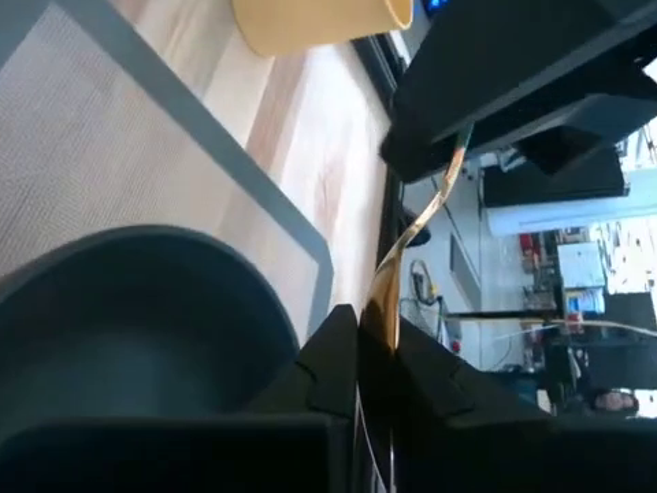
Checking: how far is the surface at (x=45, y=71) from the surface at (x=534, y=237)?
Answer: around 6.43m
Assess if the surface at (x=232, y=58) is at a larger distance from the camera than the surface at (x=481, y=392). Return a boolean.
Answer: true
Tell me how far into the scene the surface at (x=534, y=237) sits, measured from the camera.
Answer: around 5.94m
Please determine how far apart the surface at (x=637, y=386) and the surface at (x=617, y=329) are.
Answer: around 0.38m
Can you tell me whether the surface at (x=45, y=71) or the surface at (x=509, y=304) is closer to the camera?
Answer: the surface at (x=45, y=71)
